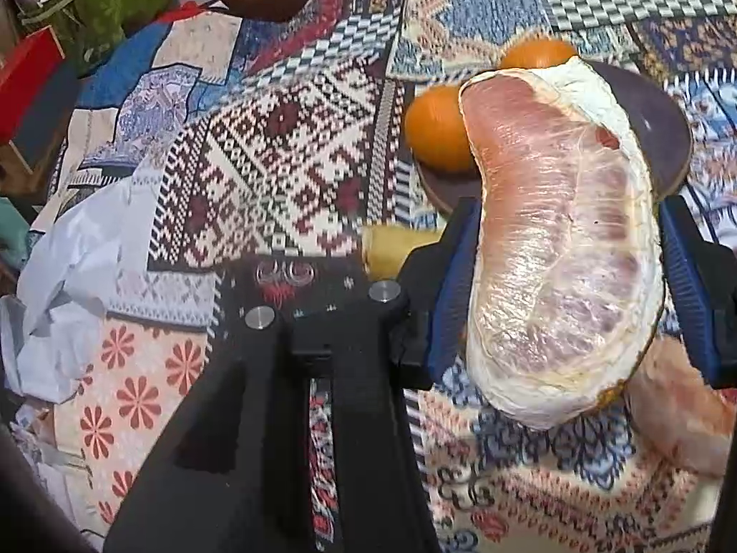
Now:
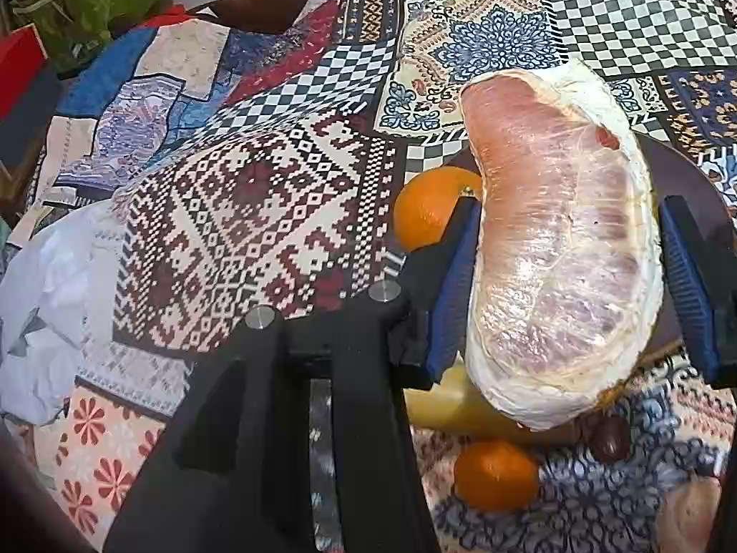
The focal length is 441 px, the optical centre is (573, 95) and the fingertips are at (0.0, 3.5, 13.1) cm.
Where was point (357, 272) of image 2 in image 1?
[373, 177]
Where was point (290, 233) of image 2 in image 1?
[316, 153]
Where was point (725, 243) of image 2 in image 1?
[688, 151]
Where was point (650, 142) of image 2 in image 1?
[622, 75]
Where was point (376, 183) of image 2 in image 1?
[388, 113]
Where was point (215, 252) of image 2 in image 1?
[248, 178]
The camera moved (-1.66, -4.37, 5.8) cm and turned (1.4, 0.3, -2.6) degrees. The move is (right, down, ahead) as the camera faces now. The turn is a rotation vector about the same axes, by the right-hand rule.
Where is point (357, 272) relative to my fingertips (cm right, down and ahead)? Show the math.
Match in image 1: (373, 177)
Lens distortion: too large to triangulate
Depth ≈ 21.5 cm
Right of the camera ≈ -12.3 cm
Down from the camera ≈ 10.1 cm
From the fingertips = (right, down, depth) − fingertips = (-12.3, 10.1, 21.5) − (0.0, 3.5, 13.1) = (-12.3, 6.6, 8.4) cm
If I closed now, would that point be between the fingertips? no
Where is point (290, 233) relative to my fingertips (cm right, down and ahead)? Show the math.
Match in image 1: (316, 153)
Lens distortion: too large to triangulate
Depth ≈ 21.9 cm
Right of the camera ≈ -17.3 cm
Down from the camera ≈ 8.4 cm
From the fingertips = (right, down, depth) − fingertips = (-17.3, 8.4, 21.9) − (0.0, 3.5, 13.1) = (-17.3, 4.9, 8.8) cm
If I closed now, would that point be between the fingertips? no
